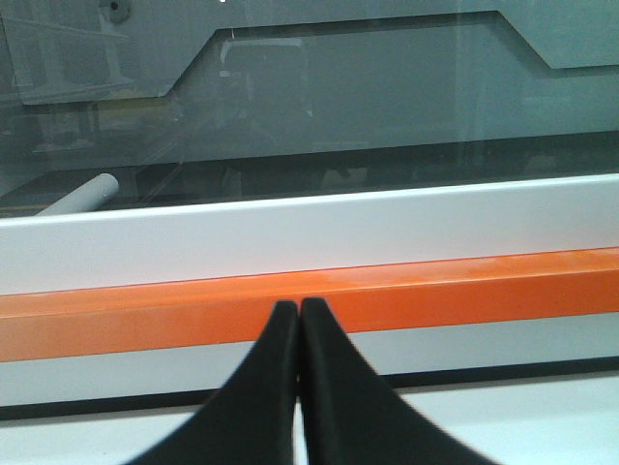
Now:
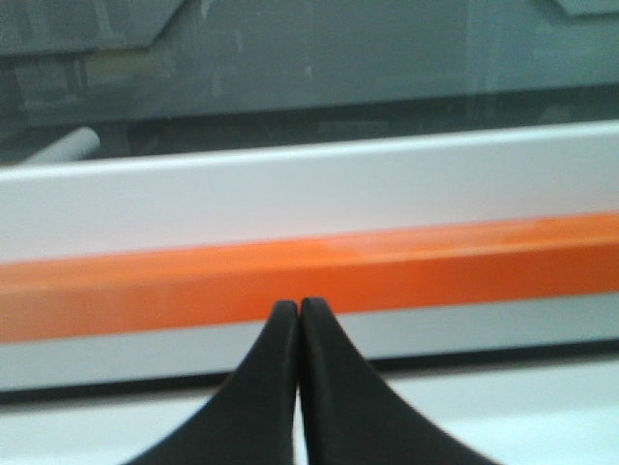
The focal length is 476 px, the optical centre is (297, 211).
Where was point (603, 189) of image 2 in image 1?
[553, 222]
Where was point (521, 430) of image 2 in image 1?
[494, 428]
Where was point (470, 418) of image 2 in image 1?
[450, 418]
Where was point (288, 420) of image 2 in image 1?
on the gripper
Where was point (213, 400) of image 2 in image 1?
on the gripper
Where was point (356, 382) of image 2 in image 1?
on the gripper
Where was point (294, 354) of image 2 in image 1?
on the gripper
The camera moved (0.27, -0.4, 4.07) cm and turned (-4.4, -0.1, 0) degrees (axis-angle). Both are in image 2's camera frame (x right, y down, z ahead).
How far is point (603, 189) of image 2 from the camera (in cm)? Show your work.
In image 1: (553, 222)
Lens distortion: small
Corrected for the turn = (553, 222) rotated by (4.4, 0.1, 0) degrees = (554, 185)
Parallax in x = 554 − 603 = -49 px
Pixels from centre = 554 − 297 = 257 px
Depth = (focal length × move right − pixels from centre × move ahead) / parallax = (476 × 0.27 − 257 × 4.07) / (-49) = (128.52 − 1045.99) / (-49) = -917.47 / (-49) = 18.7 cm
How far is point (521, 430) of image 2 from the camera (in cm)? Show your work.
In image 1: (494, 428)
Lens distortion: small
Corrected for the turn = (494, 428) rotated by (4.4, 0.1, 0) degrees = (489, 385)
Parallax in y = 385 − 430 = -45 px
Pixels from centre = 385 − 211 = 174 px
Depth = (focal length × move down − pixels from centre × move ahead) / parallax = (476 × (-0.4) − 174 × 4.07) / (-45) = (-190.4 − 708.18) / (-45) = -898.58 / (-45) = 20.0 cm
